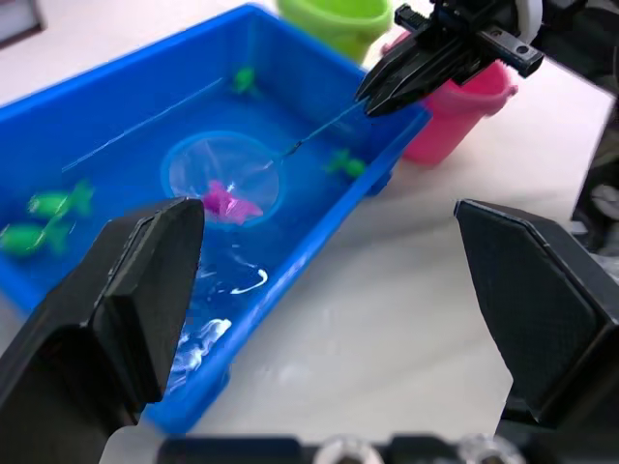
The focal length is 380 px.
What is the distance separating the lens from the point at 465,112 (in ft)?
1.00

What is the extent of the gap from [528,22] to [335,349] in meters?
0.24

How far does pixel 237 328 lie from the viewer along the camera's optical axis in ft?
0.61

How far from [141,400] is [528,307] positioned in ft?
0.24

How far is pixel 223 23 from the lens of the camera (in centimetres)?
31.5

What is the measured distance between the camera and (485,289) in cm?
8.5

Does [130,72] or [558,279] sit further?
[130,72]

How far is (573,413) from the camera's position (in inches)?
2.42

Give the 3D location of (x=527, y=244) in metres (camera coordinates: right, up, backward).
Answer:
(0.041, -0.003, -0.070)

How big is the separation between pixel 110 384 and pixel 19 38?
44.4cm

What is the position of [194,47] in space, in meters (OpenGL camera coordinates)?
(-0.089, 0.143, -0.303)

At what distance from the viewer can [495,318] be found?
8.0 centimetres

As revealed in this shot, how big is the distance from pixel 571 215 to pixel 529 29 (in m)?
0.29

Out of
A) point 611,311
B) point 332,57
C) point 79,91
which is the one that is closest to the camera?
point 611,311

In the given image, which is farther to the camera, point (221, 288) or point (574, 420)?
point (221, 288)

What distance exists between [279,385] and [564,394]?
0.673ft

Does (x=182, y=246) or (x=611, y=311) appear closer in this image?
(x=611, y=311)

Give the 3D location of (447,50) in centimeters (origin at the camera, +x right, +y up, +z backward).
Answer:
(8.5, 10.7, -23.0)

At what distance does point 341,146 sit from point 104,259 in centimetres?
30.2

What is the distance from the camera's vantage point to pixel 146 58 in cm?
26.7

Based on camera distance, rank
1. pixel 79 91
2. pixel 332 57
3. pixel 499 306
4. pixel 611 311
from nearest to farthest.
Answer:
pixel 611 311 < pixel 499 306 < pixel 79 91 < pixel 332 57

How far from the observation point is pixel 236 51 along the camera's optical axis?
1.126 ft

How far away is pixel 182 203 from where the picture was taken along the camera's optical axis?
0.08 metres
